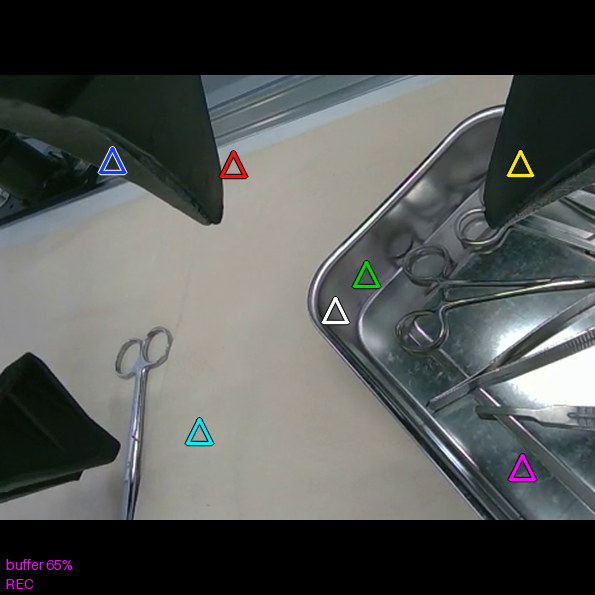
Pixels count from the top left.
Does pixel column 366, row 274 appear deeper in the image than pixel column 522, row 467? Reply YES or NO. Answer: YES
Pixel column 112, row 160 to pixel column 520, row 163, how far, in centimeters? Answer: around 9.1 cm
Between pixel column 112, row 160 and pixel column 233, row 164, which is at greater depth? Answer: pixel column 233, row 164
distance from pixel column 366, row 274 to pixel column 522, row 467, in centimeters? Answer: around 13.4 cm
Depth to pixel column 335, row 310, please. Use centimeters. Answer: around 28.0 cm
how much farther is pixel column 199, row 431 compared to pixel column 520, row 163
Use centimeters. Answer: around 21.0 cm
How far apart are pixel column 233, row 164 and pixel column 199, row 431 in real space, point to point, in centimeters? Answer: around 23.2 cm
